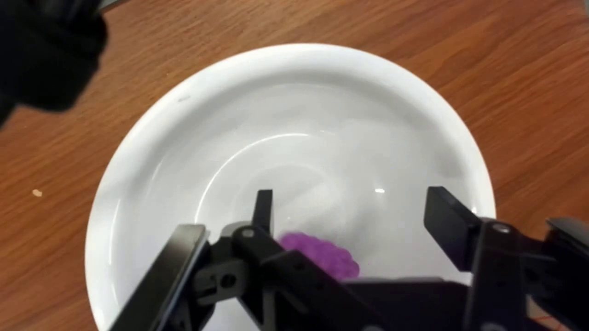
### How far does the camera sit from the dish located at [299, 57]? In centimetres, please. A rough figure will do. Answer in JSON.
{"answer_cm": 15}

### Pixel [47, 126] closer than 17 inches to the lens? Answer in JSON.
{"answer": true}

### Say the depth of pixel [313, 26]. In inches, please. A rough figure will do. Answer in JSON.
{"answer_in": 9}

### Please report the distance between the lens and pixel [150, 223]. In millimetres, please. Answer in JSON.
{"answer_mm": 170}

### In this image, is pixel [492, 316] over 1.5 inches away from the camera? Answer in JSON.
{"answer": true}

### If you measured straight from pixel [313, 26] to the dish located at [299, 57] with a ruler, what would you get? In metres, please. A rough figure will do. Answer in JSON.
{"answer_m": 0.09}

